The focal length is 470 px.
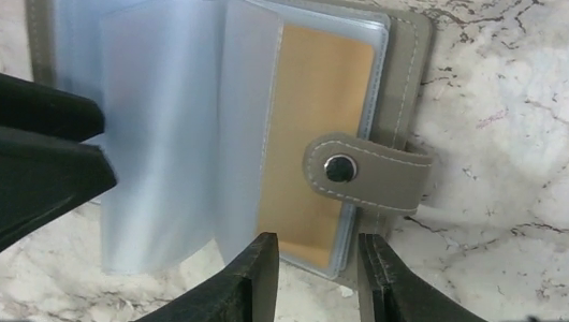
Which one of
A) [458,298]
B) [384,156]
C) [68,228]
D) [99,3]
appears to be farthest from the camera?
[68,228]

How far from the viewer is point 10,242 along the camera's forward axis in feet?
0.469

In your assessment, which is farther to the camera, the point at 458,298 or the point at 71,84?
the point at 71,84

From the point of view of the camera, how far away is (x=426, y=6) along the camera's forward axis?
5.70 inches

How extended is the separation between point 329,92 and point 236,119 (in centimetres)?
4.2

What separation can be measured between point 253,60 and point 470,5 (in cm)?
7.6

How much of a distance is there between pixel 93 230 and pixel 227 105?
123mm

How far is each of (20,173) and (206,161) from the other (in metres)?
0.071

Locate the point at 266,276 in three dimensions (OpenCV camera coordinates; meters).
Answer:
(-0.005, 0.031, 0.125)

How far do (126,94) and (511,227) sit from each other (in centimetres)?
15.0

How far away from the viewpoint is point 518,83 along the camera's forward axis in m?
0.136

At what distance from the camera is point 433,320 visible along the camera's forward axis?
0.075 meters

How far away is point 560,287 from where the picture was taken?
14.4 centimetres

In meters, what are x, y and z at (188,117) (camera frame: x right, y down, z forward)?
(-0.036, -0.016, 0.186)

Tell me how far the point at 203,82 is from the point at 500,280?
13.1cm

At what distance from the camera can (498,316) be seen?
0.518ft

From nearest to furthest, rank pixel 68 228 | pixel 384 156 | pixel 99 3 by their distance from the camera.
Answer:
1. pixel 384 156
2. pixel 99 3
3. pixel 68 228

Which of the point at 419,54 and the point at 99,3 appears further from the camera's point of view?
the point at 99,3

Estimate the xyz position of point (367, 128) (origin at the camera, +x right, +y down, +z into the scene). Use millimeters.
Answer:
(29, -11, 157)

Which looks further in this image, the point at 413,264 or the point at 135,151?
the point at 135,151

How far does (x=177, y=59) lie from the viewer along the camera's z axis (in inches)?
7.04

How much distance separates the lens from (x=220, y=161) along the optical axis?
19.5 centimetres

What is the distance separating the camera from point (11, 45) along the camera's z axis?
0.250 m
